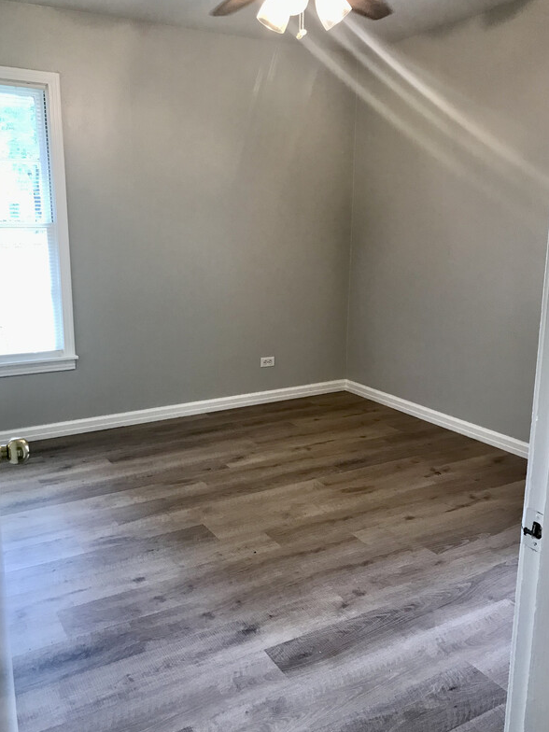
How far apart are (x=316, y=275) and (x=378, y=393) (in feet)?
3.57

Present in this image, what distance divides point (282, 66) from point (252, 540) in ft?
11.4

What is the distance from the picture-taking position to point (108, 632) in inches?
85.3

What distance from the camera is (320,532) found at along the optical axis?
2.87 m

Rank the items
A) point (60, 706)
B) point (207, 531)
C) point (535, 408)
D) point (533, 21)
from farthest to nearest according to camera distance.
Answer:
1. point (533, 21)
2. point (207, 531)
3. point (60, 706)
4. point (535, 408)

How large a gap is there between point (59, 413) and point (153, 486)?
1186 millimetres

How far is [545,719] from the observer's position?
3.00 ft

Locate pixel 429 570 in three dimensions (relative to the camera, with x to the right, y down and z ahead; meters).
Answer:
(0.65, 0.85, 2.56)

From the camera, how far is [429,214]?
435 centimetres

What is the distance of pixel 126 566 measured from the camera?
2.60 meters

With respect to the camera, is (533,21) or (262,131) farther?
(262,131)

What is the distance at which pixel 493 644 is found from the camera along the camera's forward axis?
6.88 ft

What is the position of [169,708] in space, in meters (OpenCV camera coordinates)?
(-0.31, 1.02, 1.82)

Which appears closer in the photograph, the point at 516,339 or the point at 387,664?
the point at 387,664

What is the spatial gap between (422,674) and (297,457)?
1930mm

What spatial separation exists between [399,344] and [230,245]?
4.95 ft

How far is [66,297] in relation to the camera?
4.03m

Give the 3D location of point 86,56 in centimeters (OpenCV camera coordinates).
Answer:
(-118, -195, 383)

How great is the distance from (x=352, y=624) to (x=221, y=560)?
0.66 metres

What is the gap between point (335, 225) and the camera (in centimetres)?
502

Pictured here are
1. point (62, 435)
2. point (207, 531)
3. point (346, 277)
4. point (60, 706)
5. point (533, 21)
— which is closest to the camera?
point (60, 706)

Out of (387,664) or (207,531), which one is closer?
(387,664)

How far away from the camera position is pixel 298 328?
5.01m
